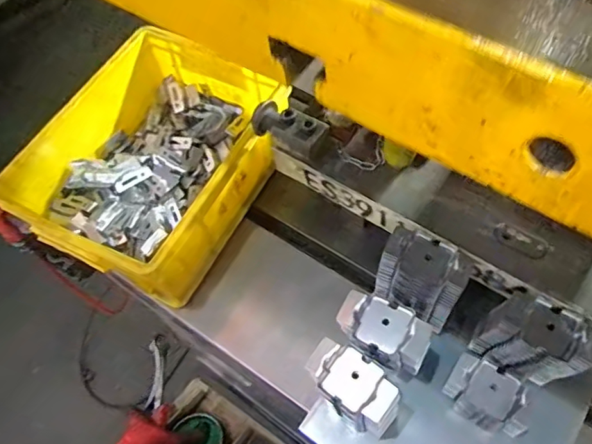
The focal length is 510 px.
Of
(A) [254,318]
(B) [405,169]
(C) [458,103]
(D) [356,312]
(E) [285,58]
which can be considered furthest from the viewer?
(A) [254,318]

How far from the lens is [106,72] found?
75.2cm

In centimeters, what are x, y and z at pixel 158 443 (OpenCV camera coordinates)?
(-17.3, 27.8, 65.8)

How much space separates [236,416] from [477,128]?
62.0 cm

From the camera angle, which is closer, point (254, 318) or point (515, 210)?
point (515, 210)

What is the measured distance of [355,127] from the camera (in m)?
0.638

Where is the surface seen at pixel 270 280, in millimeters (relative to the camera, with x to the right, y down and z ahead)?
(-33, 78, 693)

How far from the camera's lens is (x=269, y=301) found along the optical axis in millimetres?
688

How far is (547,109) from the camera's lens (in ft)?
0.705

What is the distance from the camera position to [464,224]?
585 mm

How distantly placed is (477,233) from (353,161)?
0.170 metres

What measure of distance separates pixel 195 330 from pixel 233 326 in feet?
0.161

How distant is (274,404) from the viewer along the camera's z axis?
0.876 m

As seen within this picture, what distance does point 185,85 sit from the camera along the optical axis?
0.815 m

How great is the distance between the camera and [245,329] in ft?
2.231

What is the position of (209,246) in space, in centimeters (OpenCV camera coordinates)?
(-11.5, 3.3, 69.8)

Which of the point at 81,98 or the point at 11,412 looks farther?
the point at 11,412

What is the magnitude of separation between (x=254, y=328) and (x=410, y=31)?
0.516 meters

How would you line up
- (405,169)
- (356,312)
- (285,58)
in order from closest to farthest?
1. (285,58)
2. (356,312)
3. (405,169)

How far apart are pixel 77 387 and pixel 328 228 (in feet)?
4.687

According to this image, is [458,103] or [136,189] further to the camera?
[136,189]

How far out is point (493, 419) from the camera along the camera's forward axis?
0.543m

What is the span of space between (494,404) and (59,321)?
1592 mm
